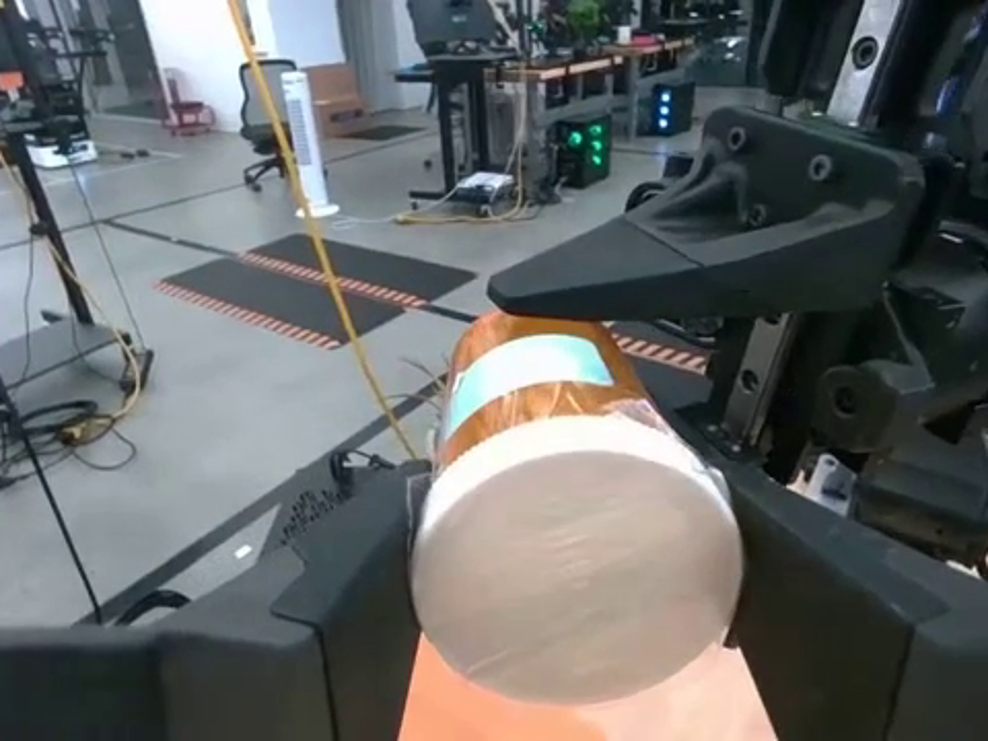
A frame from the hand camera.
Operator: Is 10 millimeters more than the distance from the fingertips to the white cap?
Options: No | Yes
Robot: No
